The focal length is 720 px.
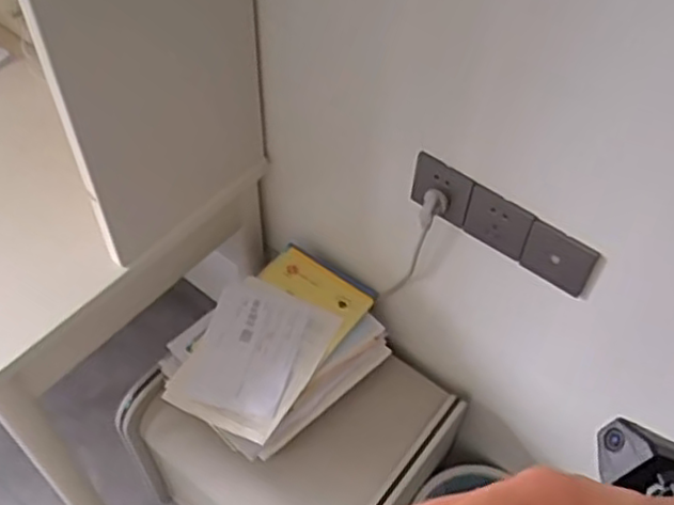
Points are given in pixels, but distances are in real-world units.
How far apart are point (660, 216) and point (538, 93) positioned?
18.4cm

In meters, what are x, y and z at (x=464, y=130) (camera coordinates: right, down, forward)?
(0.148, -0.141, 0.831)

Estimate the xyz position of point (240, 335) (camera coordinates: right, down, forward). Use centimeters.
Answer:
(-14.7, 12.7, 109.4)

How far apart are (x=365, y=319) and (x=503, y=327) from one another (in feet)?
0.773

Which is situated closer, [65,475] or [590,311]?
[590,311]

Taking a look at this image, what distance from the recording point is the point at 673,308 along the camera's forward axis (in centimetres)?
81.3

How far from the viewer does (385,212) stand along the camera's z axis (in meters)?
1.039

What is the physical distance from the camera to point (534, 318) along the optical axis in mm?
964

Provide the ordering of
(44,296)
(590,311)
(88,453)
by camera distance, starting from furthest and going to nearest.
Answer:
(88,453)
(44,296)
(590,311)

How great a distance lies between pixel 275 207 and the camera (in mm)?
1212

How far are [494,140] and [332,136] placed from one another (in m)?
0.272

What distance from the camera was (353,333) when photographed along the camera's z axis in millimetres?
1142

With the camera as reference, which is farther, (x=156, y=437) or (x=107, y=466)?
(x=107, y=466)

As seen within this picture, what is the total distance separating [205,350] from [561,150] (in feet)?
1.953

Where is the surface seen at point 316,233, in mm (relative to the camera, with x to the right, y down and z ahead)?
(-33, -32, 1189)

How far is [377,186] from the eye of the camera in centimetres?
101.4

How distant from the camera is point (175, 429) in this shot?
1137mm

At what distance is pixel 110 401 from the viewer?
166.4 cm

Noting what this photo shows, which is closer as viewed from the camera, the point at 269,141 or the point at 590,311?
the point at 590,311

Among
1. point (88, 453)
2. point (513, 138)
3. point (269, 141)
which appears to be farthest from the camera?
point (88, 453)

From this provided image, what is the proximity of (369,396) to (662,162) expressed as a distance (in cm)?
66.5

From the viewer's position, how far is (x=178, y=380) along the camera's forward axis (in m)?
1.037

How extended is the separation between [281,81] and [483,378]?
0.551 m
